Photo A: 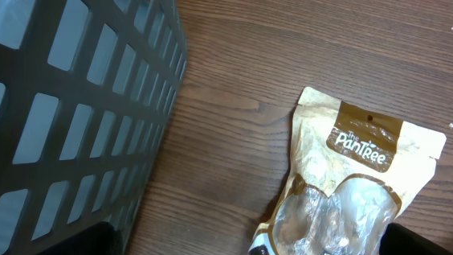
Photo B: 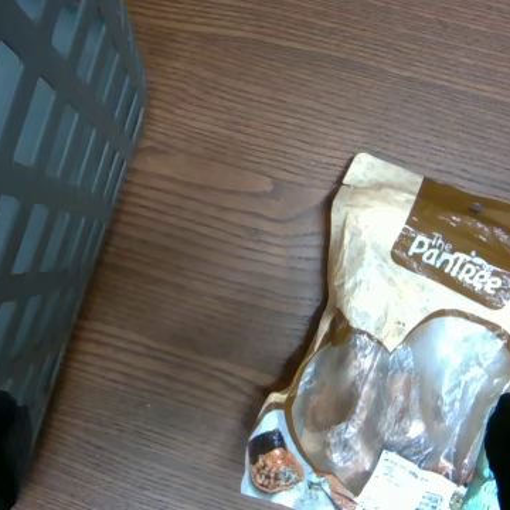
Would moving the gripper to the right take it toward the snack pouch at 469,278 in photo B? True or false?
true
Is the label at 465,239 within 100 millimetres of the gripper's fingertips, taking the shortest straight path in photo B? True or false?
false
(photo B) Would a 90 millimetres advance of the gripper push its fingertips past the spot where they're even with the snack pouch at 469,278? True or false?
false
